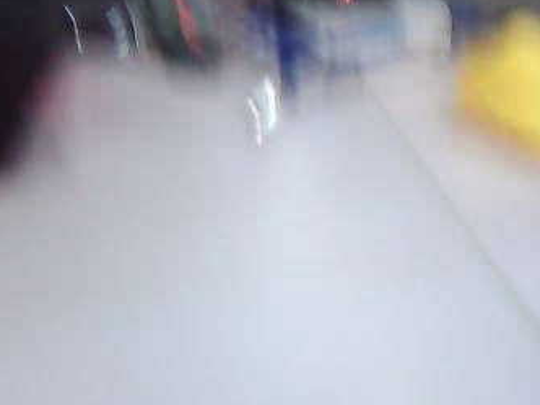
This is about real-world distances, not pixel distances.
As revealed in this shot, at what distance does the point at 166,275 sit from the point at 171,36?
272mm

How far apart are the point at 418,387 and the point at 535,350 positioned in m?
0.059

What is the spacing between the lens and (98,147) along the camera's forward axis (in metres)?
0.440

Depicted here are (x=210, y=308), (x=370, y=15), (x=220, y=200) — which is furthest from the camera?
(x=370, y=15)

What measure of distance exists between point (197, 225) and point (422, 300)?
120 mm

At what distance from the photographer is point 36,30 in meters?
0.549

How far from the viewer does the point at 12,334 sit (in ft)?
1.004

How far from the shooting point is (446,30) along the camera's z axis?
588 millimetres

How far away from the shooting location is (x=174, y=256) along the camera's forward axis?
0.353m

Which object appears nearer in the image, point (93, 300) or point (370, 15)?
point (93, 300)

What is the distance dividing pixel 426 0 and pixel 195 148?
0.859ft

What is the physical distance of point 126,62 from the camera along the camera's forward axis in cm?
54.5

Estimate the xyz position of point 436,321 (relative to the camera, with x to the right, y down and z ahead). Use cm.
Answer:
(7.3, 5.2, 31.7)

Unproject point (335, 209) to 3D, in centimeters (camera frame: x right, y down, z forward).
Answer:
(3.5, 0.3, 39.3)

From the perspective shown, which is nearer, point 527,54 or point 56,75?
point 527,54

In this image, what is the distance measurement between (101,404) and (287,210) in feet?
0.501

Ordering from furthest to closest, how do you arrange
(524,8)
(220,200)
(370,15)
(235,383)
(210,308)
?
1. (524,8)
2. (370,15)
3. (220,200)
4. (210,308)
5. (235,383)

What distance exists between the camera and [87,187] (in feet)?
1.315

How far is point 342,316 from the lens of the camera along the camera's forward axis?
319mm

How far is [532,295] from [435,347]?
65 mm

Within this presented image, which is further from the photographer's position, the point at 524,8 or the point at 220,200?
the point at 524,8

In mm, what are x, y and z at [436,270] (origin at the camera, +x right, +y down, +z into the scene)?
(80, 33, 349)

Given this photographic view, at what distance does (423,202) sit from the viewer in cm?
40.3
